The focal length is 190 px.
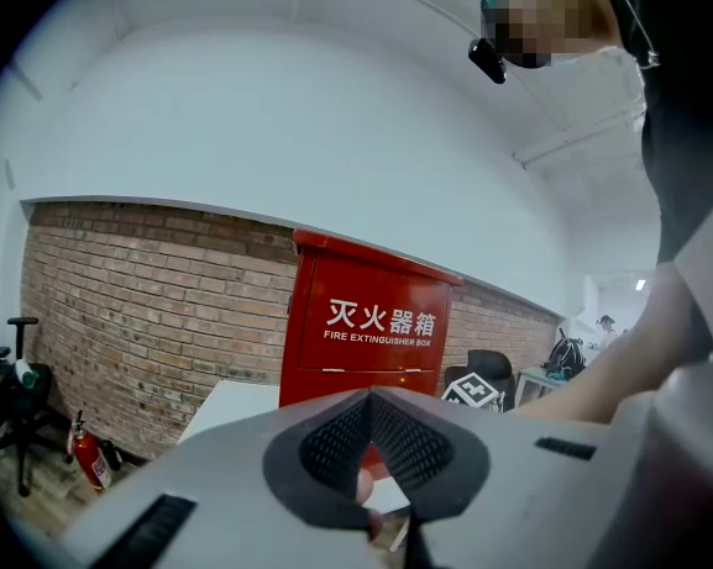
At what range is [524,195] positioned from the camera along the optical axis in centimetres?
125.9

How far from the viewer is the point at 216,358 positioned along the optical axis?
2.172ft

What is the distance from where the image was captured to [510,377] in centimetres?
86.2

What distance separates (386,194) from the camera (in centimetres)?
80.8

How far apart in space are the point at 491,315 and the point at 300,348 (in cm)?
141.8

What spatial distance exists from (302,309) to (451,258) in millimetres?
879

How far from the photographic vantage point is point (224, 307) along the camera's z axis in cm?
68.7

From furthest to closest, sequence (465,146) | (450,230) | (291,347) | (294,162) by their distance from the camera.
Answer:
(465,146)
(450,230)
(294,162)
(291,347)

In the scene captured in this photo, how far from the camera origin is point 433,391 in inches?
14.43

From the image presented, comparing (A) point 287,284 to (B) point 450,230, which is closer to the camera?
(A) point 287,284

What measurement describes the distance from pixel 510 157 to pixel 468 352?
5.911 feet

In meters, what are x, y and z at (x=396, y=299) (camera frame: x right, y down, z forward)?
(0.072, 0.027, 0.337)

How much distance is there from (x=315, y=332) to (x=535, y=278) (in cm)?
190.4

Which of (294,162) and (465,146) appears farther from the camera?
(465,146)

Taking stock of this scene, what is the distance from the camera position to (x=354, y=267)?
314mm

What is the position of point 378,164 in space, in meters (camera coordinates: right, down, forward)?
(0.097, -0.566, 0.801)

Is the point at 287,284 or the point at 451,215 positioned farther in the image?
the point at 451,215

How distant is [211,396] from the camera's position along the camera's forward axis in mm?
521

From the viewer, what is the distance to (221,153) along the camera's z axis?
58.8 centimetres

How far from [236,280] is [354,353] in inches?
25.41

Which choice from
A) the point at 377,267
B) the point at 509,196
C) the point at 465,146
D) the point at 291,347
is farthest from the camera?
the point at 509,196

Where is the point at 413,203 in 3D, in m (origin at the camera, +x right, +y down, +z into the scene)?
(0.272, -0.401, 0.853)

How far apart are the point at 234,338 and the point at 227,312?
110mm
